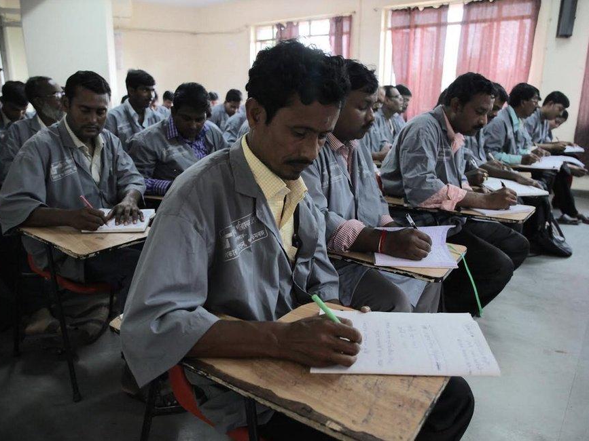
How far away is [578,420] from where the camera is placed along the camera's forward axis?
1.85 metres

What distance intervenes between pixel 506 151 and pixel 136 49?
8.10m

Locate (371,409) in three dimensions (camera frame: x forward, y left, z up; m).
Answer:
(0.75, -0.13, -0.32)

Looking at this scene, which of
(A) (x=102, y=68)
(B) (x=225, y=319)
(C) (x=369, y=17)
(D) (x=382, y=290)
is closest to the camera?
(B) (x=225, y=319)

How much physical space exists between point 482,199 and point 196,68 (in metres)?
9.10

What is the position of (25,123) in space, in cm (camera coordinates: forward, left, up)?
(309, 188, 68)

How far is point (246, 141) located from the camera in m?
1.12

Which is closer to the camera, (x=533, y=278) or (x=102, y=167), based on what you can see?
(x=102, y=167)

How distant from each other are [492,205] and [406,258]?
0.97m

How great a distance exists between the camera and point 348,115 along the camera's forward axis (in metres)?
1.93

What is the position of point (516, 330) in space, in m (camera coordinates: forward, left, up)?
(2.61, -1.29, -0.64)

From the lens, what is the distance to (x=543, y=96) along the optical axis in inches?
252

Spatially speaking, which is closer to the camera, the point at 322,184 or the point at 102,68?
the point at 322,184

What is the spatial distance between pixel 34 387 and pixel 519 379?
2.24 m

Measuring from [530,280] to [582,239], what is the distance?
1.48 meters

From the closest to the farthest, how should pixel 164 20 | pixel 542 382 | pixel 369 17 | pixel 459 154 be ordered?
pixel 542 382 < pixel 459 154 < pixel 369 17 < pixel 164 20

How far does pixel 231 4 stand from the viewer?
30.5 ft

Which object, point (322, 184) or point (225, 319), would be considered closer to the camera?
point (225, 319)

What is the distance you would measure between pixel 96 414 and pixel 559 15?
709cm

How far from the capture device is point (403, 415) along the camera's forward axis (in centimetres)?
74

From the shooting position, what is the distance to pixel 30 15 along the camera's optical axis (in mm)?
4695

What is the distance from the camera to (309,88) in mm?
1005

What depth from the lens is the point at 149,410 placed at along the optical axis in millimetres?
1300
